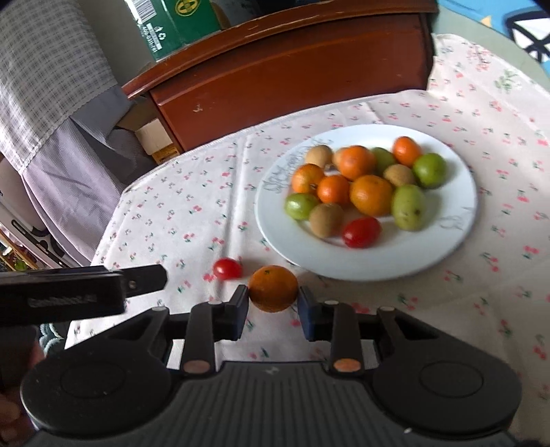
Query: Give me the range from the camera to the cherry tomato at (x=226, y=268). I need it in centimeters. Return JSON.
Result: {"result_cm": 20.7}
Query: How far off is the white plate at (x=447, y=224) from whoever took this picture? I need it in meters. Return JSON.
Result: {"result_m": 0.161}
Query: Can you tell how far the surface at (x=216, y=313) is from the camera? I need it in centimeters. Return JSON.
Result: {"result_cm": 9.6}
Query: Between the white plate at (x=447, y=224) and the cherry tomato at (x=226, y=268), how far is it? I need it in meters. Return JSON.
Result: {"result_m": 0.180}
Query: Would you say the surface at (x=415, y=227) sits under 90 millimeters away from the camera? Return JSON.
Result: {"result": false}
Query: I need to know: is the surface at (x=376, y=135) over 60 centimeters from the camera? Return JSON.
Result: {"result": false}
